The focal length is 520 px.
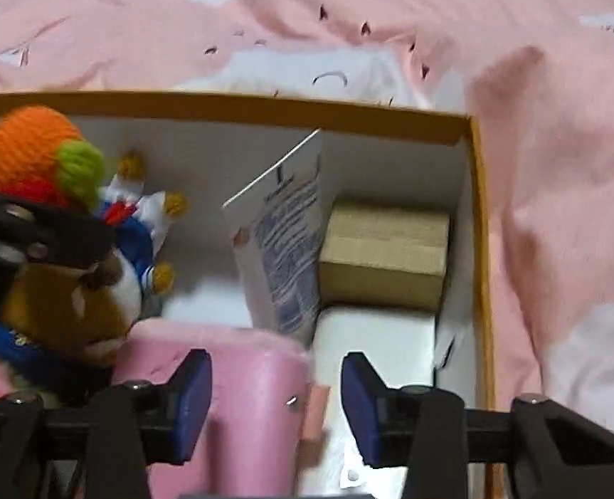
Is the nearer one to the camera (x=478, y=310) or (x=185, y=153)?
(x=478, y=310)

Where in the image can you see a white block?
(373, 349)

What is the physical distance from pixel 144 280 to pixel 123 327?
32mm

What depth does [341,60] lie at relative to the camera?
0.38 m

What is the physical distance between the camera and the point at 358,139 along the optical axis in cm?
24.6

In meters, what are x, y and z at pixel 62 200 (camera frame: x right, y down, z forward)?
(-0.079, -0.016, 0.160)

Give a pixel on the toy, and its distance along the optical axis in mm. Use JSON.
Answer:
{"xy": [28, 154], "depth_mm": 155}

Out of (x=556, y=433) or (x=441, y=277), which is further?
(x=441, y=277)

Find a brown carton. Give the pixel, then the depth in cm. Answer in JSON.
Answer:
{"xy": [384, 257], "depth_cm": 24.4}

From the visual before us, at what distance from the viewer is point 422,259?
24.1cm

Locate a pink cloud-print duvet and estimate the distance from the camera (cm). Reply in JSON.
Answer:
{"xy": [608, 114], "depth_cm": 24.2}

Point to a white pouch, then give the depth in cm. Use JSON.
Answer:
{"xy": [284, 243], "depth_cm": 22.9}

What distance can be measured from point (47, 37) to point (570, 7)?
0.65 meters

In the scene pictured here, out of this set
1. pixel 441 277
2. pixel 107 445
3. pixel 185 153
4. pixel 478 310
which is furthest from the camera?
pixel 185 153

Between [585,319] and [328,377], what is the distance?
0.12 m

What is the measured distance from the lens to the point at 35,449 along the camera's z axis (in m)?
0.07

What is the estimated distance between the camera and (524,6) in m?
0.55

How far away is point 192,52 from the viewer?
411 millimetres

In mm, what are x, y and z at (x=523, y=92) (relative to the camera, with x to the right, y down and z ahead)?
(126, -90, 281)

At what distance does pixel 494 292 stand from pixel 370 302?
0.07 meters

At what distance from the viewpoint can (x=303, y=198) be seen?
230mm

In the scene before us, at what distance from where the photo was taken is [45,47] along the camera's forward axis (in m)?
0.51

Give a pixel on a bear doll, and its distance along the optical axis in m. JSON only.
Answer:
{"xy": [75, 321], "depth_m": 0.209}
